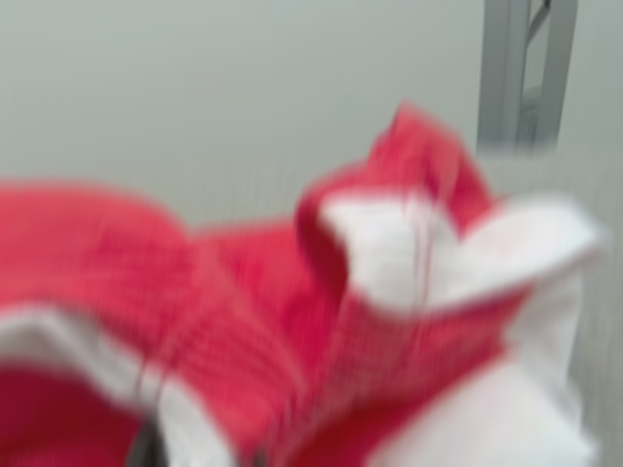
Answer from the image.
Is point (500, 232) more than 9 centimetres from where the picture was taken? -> Yes
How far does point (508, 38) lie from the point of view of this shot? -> That's 62.2 centimetres.
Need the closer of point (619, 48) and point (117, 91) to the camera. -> Point (619, 48) is closer to the camera.
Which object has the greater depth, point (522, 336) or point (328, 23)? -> The more distant is point (328, 23).
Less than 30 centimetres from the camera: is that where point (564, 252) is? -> Yes
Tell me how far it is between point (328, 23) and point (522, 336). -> About 51.9 centimetres apart.
